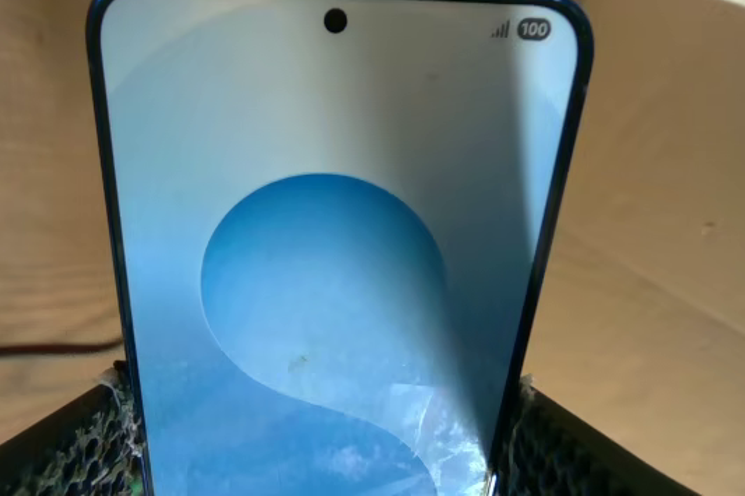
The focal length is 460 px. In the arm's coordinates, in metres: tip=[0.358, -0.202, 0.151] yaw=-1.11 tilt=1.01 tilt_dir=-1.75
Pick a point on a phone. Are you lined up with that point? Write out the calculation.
Phone: pixel (338, 130)
Where the gripper would land if lowered straight down: (320, 405)
Offset right in the picture ≈ 0.027 m
Offset up in the picture ≈ 0.046 m
Picture right, in the arm's axes = (cos(yaw), sin(yaw)) = (cos(-1.11), sin(-1.11)) = (0.445, -0.896)
Picture up, in the arm's axes = (-sin(yaw), cos(yaw)) = (0.896, 0.445)
Move = offset right × picture right + offset up × picture up = 0.027 × (0.445, -0.896) + 0.046 × (0.896, 0.445) = (0.053, -0.004) m
Goal = tip + move = (0.358, -0.202) + (0.053, -0.004) = (0.411, -0.206) m
Length of the move = √(0.053² + (-0.004)²) = 0.053 m
Lined up (within 0.02 m)? 0.053 ≥ 0.02, so no
